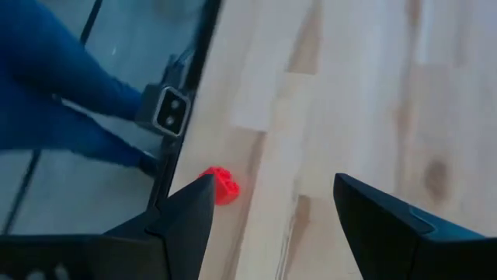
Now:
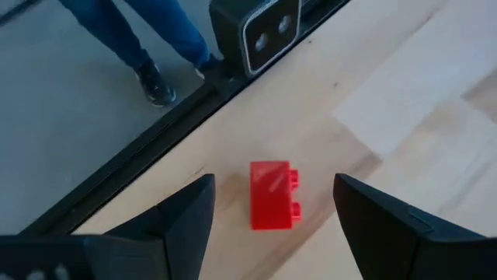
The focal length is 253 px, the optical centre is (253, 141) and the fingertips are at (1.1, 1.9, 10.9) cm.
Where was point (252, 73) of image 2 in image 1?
[178, 135]
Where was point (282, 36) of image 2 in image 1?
[178, 109]
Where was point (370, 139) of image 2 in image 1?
[254, 125]
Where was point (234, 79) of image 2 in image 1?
[175, 142]
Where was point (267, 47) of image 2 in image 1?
[175, 120]
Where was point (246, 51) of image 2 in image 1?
[165, 129]
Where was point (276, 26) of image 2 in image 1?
[171, 108]
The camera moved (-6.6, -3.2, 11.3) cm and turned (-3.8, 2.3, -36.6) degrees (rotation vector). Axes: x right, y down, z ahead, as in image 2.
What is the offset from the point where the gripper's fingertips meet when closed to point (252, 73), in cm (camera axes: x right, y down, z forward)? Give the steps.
Same point in image 1: (178, 135)
Lens distortion: small
Without the rotation = (178, 135) rotated by (3.8, -2.3, 36.6) degrees = (191, 71)
Parallax in x = 191 - 252 = -61 px
Pixels from centre = 191 - 253 = -62 px
Depth = (focal length * move right - pixels from centre * move ahead) / parallax = (253 * (-6.6) - (-62) * 11.3) / (-61) = (-1669.8 - (-700.6)) / (-61) = -969.2 / (-61) = 15.9 cm
Right of the camera = (x - centre x) * depth / focal length = (252 - 253) * 15.9 / 253 = -0.1 cm
Down from the camera = (y - centre y) * depth / focal length = (73 - 141) * 15.9 / 253 = -4.3 cm
From the fingertips = (right, down, depth) - fingertips = (-0.1, -4.3, 15.9) - (1.1, 1.9, 10.9) = (-1.2, -6.2, 5.0) cm
If I closed now, would that point be between the fingertips? no
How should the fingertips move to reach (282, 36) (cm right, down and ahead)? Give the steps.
Same point in image 1: (178, 109)
Lens distortion: small
Without the rotation = (178, 109) rotated by (3.8, -2.3, 36.6) degrees = (206, 50)
Parallax in x = 206 - 282 = -76 px
Pixels from centre = 206 - 253 = -47 px
Depth = (focal length * move right - pixels from centre * move ahead) / parallax = (253 * (-6.6) - (-47) * 11.3) / (-76) = (-1669.8 - (-531.1)) / (-76) = -1138.7 / (-76) = 15.0 cm
Right of the camera = (x - centre x) * depth / focal length = (282 - 253) * 15.0 / 253 = 1.7 cm
Down from the camera = (y - centre y) * depth / focal length = (36 - 141) * 15.0 / 253 = -6.2 cm
From the fingertips = (right, down, depth) - fingertips = (1.7, -6.2, 15.0) - (1.1, 1.9, 10.9) = (0.6, -8.1, 4.1) cm
If I closed now, would that point be between the fingertips? no
